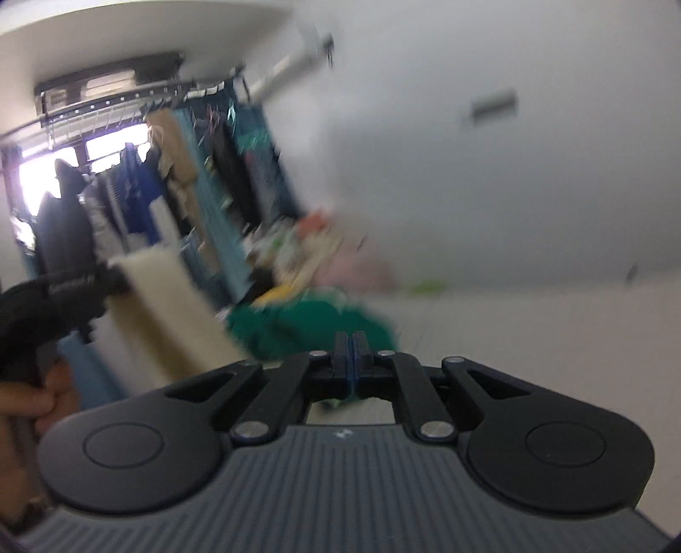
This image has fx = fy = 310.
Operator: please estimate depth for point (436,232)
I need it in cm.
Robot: Roughly 180.9 cm.
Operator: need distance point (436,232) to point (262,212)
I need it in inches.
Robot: Roughly 40.8 in.
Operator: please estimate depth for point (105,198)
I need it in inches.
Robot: Roughly 51.2 in.
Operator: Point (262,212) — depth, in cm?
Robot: Roughly 177.4 cm.
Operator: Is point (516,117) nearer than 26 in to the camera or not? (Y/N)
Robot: N.
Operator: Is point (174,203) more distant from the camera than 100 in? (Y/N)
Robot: N.
